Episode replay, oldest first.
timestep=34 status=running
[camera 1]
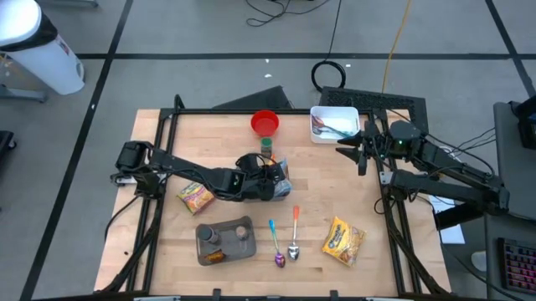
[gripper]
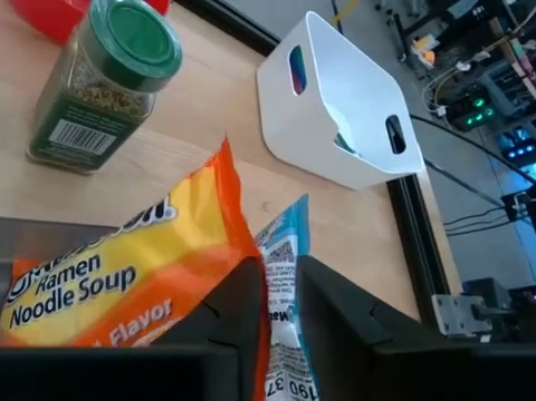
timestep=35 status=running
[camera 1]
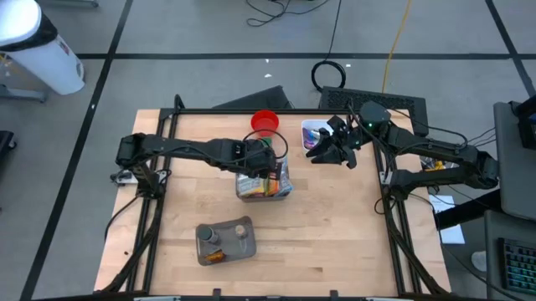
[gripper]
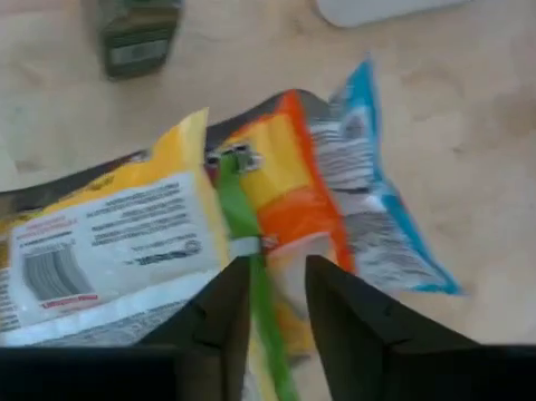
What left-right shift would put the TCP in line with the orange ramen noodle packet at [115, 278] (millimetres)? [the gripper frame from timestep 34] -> 55 left
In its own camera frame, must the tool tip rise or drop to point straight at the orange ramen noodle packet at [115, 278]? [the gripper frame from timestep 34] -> down
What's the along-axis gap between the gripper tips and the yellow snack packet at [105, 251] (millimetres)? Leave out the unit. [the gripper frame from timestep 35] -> 17
